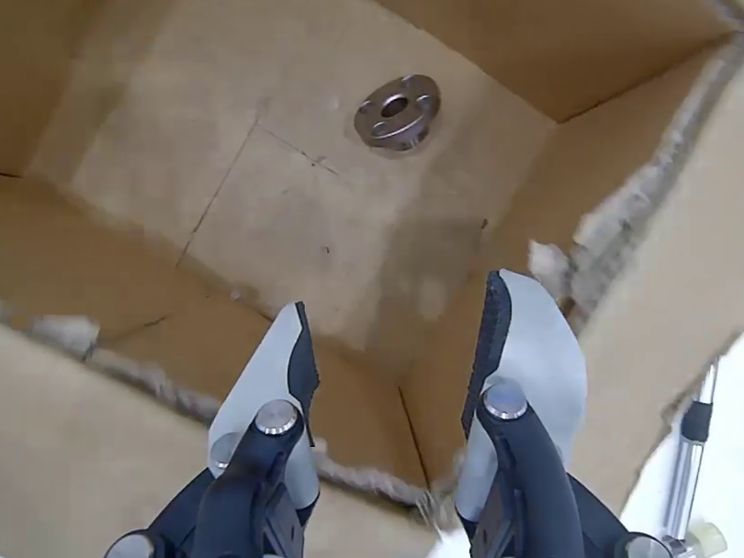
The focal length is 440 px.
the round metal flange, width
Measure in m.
Approximately 0.062 m.
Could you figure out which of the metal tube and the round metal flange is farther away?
The metal tube.
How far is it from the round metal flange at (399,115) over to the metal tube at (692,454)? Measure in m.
Approximately 0.368 m.
